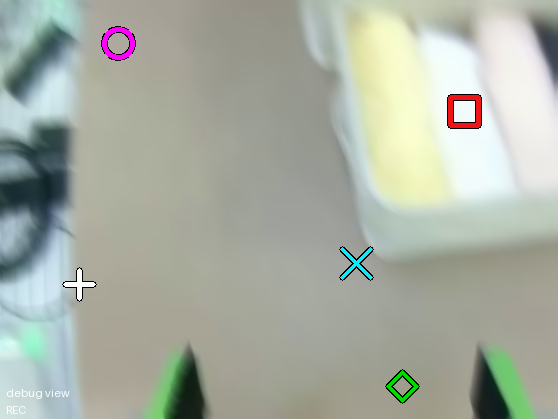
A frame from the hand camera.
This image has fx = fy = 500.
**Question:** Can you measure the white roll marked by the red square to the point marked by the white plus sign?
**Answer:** Estimated: 0.451 m.

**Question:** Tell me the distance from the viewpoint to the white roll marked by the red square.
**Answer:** The depth is 0.453 m.

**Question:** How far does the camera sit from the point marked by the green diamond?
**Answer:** Roughly 0.469 m from the viewpoint.

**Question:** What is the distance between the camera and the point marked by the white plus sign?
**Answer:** The camera is 0.541 m from the point marked by the white plus sign.

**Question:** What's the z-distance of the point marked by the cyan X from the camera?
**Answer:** 0.510 m.

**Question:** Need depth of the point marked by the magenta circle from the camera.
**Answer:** Estimated at 0.624 m.

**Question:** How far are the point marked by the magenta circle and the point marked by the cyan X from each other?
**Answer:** I get 0.419 m.

